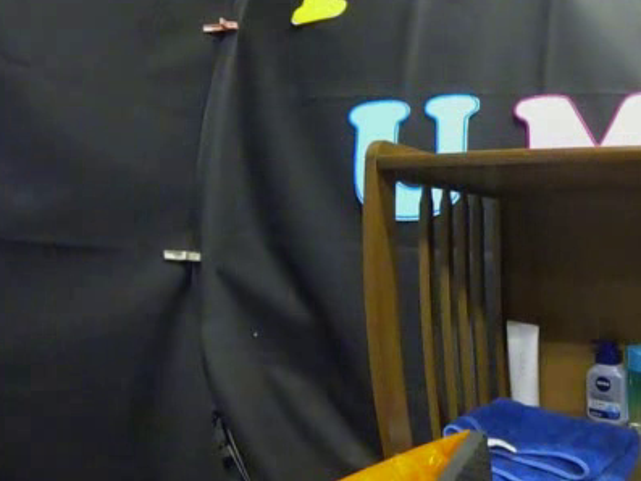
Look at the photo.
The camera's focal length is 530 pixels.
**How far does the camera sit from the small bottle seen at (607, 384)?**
Estimated at 59.2 cm.

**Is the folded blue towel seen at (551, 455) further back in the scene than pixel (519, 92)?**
no

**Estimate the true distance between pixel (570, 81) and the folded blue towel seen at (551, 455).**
About 92.6 cm apart.

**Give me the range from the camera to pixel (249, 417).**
It's roughly 140.0 cm from the lens.

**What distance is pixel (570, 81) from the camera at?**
101.0 cm.

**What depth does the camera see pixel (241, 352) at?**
Roughly 140.8 cm.

